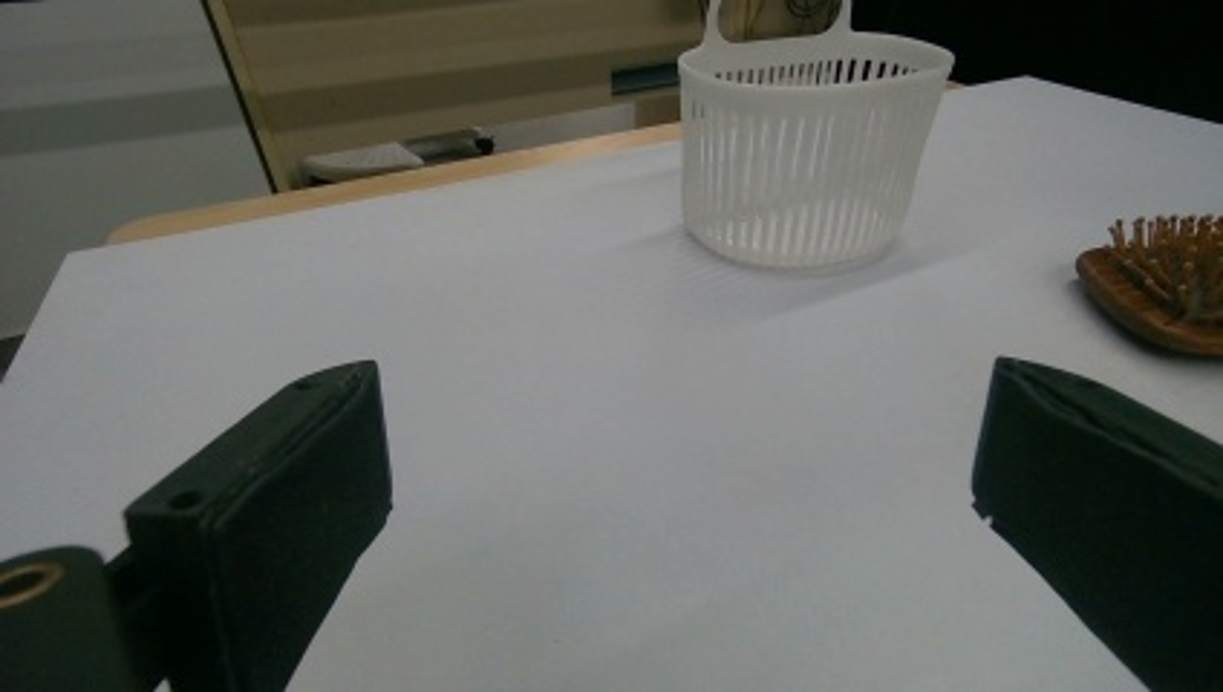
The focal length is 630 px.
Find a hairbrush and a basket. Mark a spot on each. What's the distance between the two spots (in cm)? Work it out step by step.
Hairbrush: pixel (1152, 275), depth ≈ 27.3 cm
Basket: pixel (809, 108), depth ≈ 27.0 cm
Gap in the image plane ≈ 16.8 cm
Depth gap = 27.3 − 27.0 = 0.3 cm
Distance = √(gap in the image plane² + depth gap²) = √(16.8² + 0.3²) = 16.8 cm
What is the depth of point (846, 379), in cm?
25.7
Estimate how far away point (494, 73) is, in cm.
140.7
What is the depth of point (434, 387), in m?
0.259
